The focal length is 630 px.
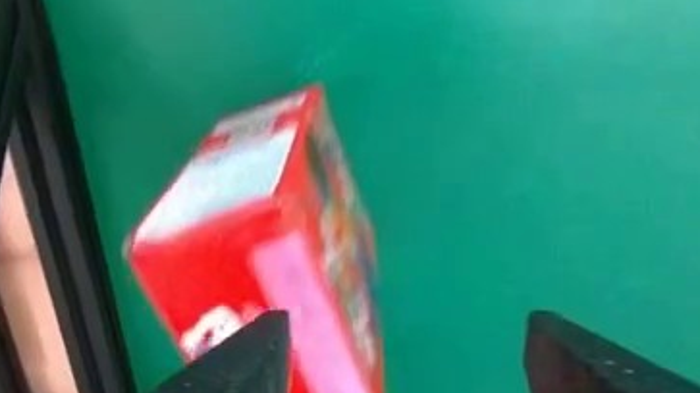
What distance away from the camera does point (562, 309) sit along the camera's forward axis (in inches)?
11.88

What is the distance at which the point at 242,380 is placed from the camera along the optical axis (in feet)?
0.249

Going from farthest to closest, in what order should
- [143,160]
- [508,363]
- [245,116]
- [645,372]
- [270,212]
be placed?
[508,363], [143,160], [245,116], [270,212], [645,372]

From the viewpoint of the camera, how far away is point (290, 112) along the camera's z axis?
22.1 centimetres

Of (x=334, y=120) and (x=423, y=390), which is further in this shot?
(x=423, y=390)

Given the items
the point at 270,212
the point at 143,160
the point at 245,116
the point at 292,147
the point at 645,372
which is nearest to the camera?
the point at 645,372

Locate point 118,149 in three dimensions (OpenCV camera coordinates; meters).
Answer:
(-0.097, -0.020, 0.263)

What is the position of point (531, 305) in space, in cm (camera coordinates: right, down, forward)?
(8.8, 5.3, 30.0)

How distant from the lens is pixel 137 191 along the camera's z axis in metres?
0.270

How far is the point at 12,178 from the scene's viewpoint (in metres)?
0.262

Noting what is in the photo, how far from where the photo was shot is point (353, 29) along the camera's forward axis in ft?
0.811

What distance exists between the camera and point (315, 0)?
243 mm

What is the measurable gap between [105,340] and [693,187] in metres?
0.278

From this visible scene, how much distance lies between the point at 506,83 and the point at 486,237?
0.071 meters

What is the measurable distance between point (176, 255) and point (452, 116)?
0.153 metres

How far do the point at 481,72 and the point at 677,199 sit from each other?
4.38 inches

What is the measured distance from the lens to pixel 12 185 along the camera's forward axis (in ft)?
0.868

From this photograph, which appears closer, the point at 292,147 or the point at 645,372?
the point at 645,372

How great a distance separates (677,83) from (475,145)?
0.288 feet

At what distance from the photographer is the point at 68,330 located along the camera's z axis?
0.930 feet

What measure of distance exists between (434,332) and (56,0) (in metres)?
0.218

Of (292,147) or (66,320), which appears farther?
(66,320)

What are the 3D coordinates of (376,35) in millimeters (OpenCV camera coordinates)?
(11, -63, 249)
